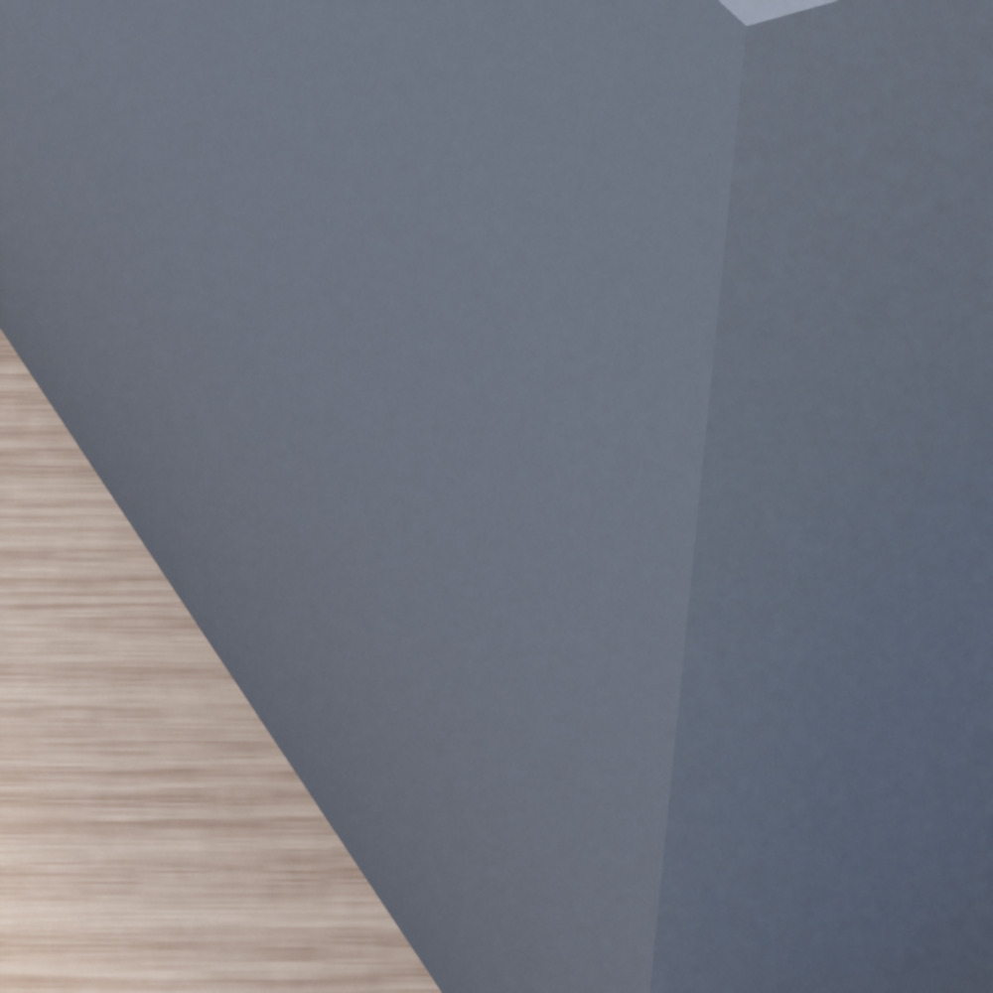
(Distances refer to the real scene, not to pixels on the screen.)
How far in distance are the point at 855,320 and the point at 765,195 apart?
0.087ft

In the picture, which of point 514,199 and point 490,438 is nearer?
point 514,199

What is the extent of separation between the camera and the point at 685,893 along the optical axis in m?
0.39

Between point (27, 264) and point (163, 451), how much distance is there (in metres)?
0.07

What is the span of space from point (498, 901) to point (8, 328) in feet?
0.70

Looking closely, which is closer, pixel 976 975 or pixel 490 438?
pixel 490 438

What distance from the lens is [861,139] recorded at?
31.7 centimetres

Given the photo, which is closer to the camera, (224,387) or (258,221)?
(258,221)

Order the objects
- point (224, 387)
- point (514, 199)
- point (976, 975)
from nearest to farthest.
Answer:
1. point (514, 199)
2. point (976, 975)
3. point (224, 387)

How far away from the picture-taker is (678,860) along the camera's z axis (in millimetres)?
384

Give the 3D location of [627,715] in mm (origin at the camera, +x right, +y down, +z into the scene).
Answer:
(17, 28, 379)

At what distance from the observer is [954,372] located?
350 millimetres

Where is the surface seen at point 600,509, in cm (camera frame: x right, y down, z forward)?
(1.3, 0.2, 36.7)

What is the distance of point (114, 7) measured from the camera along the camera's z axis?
47.9cm

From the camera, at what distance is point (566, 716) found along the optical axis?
1.304 feet

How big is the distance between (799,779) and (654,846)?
2.1 cm

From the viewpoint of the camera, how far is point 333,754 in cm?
49.5

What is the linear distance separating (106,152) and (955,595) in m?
0.20

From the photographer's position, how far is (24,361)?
0.60 m

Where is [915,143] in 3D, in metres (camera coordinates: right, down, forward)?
(0.046, -0.039, 0.322)

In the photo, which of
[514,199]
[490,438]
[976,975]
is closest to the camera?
[514,199]

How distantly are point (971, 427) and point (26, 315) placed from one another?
27.8 cm

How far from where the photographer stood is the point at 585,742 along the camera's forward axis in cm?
39.4
